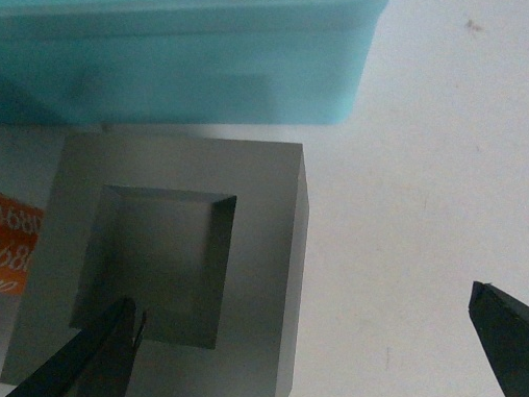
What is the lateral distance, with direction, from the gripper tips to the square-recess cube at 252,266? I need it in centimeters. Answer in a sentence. The TCP must translate sideways to align with the square-recess cube at 252,266, by 0.8 centimetres to the left.
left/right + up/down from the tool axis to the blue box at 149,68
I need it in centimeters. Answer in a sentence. The end effector points straight at the blue box at 149,68 after shifting 5.2 centimetres to the left and 3.3 centimetres up.
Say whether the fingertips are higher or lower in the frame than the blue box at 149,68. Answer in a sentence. In the frame, the fingertips appear lower than the blue box at 149,68.
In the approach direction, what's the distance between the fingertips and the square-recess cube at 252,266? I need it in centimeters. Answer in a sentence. The forward distance from the fingertips along the gripper's axis to the square-recess cube at 252,266 is 2.8 centimetres.
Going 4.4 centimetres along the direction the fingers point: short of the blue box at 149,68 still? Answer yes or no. yes
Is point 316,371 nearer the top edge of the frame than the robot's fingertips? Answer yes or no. No.
